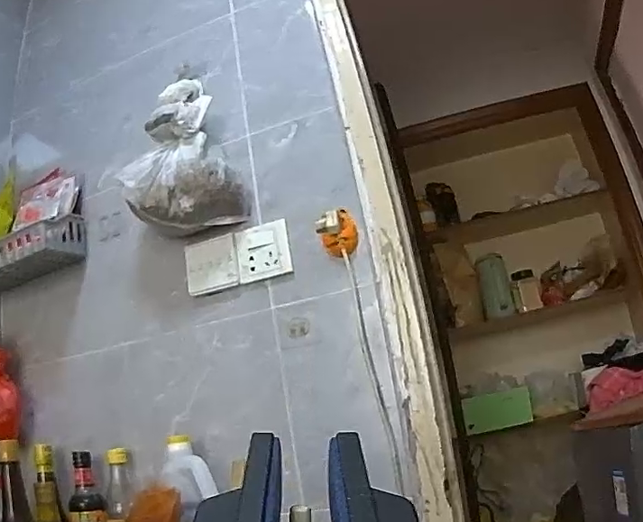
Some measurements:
**Question:** Can you estimate how far the spot at (453,290) is from the spot at (638,492)?
A. 2287 millimeters
B. 1205 millimeters
**Answer:** B.

**Question:** What's the range from the camera to the spot at (608,279)?
A. 3858 millimeters
B. 7966 millimeters
C. 1869 millimeters
**Answer:** C.

**Question:** Camera distance of the spot at (270,33)?
A. 950 millimeters
B. 1788 millimeters
C. 504 millimeters
D. 268 millimeters
**Answer:** A.

**Question:** What is the Euclidean distance between the spot at (608,279) and the spot at (40,298)?
A. 1841 millimeters
B. 2702 millimeters
**Answer:** A.

**Question:** Checking: how far is the spot at (224,104) from my camera right now?
A. 931 millimeters
B. 534 millimeters
**Answer:** A.

**Question:** Range to the spot at (453,290)?
A. 2022 millimeters
B. 3718 millimeters
C. 1100 millimeters
D. 6835 millimeters
**Answer:** A.

**Question:** depth from camera for the spot at (40,298)
A. 670 millimeters
B. 949 millimeters
**Answer:** B.

